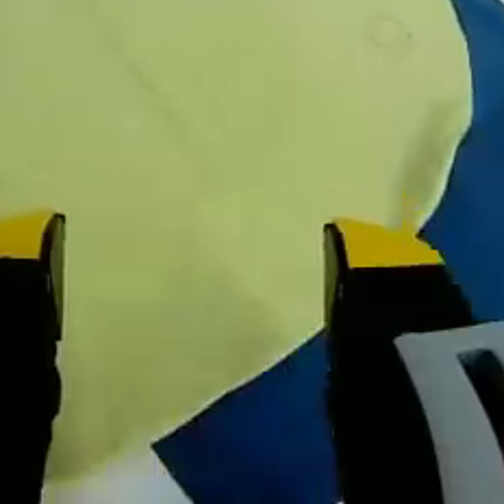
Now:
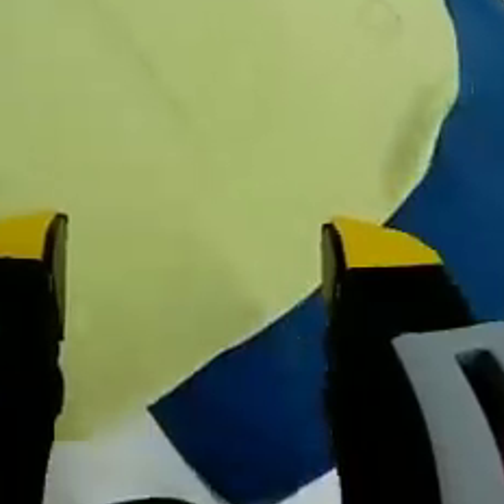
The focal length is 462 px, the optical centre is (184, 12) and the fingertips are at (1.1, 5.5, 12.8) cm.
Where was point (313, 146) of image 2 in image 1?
[324, 170]
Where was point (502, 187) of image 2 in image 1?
out of view
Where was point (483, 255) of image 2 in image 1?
[495, 281]
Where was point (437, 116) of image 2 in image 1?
[452, 140]
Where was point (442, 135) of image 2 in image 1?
[456, 160]
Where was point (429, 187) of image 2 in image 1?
[441, 213]
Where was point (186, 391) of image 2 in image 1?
[192, 430]
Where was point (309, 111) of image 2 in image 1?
[319, 134]
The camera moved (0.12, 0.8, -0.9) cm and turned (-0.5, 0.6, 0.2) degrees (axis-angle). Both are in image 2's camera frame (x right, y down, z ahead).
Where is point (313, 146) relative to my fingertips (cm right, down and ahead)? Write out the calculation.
Match in image 1: (324, 170)
Lens distortion: too large to triangulate
Estimated depth ≈ 20.4 cm
Right of the camera ≈ 6.1 cm
Down from the camera ≈ 6.3 cm
From the fingertips = (right, down, depth) − fingertips = (6.1, 6.3, 20.4) − (1.1, 5.5, 12.8) = (5.0, 0.8, 7.6) cm
Between the fingers? no
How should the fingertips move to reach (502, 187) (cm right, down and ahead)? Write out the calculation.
Match in image 1: out of view, so can't triangulate
Estimated depth ≈ 17.9 cm
Right of the camera ≈ 16.0 cm
Down from the camera ≈ 8.8 cm
From the fingertips = (right, down, depth) − fingertips = (16.0, 8.8, 17.9) − (1.1, 5.5, 12.8) = (14.9, 3.3, 5.1) cm
Between the fingers? no
